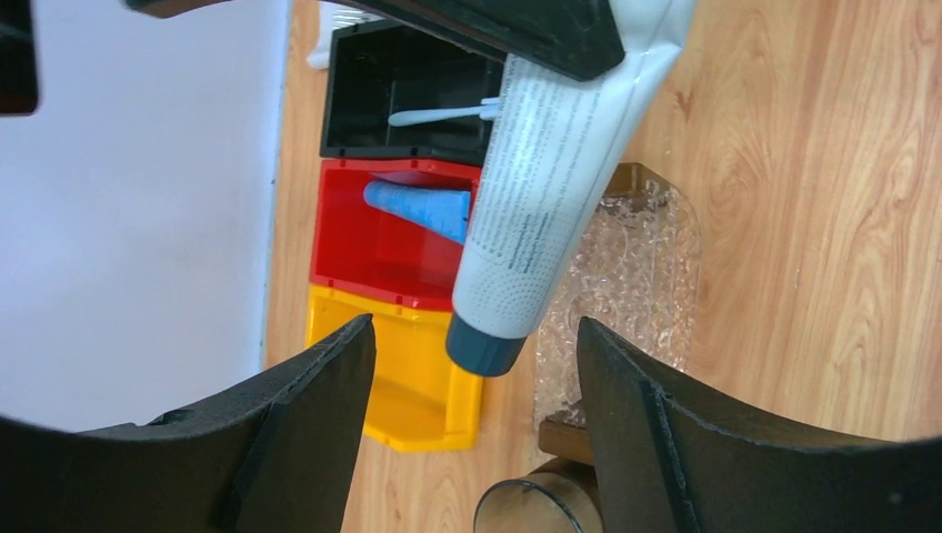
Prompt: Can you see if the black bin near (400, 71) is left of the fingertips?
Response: yep

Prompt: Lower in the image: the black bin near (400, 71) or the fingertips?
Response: the fingertips

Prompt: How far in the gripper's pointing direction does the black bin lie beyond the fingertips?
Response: 396 mm

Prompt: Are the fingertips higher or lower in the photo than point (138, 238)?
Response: lower

